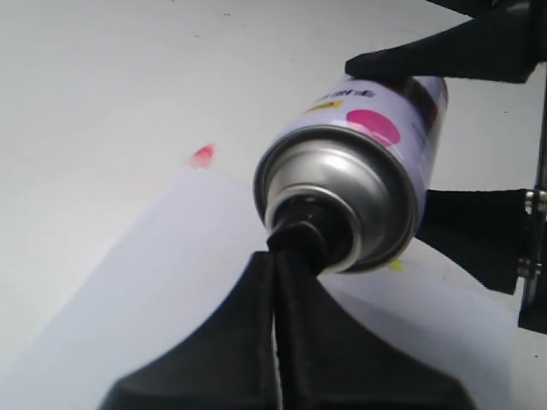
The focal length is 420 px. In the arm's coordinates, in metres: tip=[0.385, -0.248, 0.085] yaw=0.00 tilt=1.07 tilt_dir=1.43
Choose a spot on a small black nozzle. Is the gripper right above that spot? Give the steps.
Small black nozzle: pixel (309, 229)
Going straight down, the gripper lands at: (220, 392)
Gap right in the image ~ 0.005 m
Gap up in the image ~ 0.014 m
Image right, in the arm's axes = (cos(yaw), sin(yaw)) = (cos(0.00), sin(0.00)) = (1.000, 0.000)
Image up, in the arm's axes = (-sin(yaw), cos(yaw)) = (0.000, 1.000)
Move = gap right * image right + gap up * image up = 0.005 * (1.000, 0.000) + 0.014 * (0.000, 1.000) = (0.005, 0.014) m
Goal = tip + move = (0.385, -0.248) + (0.005, 0.014) = (0.390, -0.234) m
Length of the move = sqrt(0.005**2 + 0.014**2) = 0.015 m
Lined up (within 0.02 m)? 0.015 < 0.02, so yes
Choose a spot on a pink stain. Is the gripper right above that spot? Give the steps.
Pink stain: pixel (202, 154)
Going straight down, the gripper lands at: (220, 392)
Gap right in the image ~ -0.023 m
Gap up in the image ~ 0.161 m
Image right, in the arm's axes = (cos(yaw), sin(yaw)) = (cos(0.00), sin(0.00)) = (1.000, 0.000)
Image up, in the arm's axes = (-sin(yaw), cos(yaw)) = (0.000, 1.000)
Move = gap right * image right + gap up * image up = -0.023 * (1.000, 0.000) + 0.161 * (0.000, 1.000) = (-0.023, 0.161) m
Goal = tip + move = (0.385, -0.248) + (-0.023, 0.161) = (0.362, -0.087) m
Length of the move = sqrt((-0.023)**2 + 0.161**2) = 0.163 m
Lined up (within 0.02 m)? 0.163 >= 0.02, so no
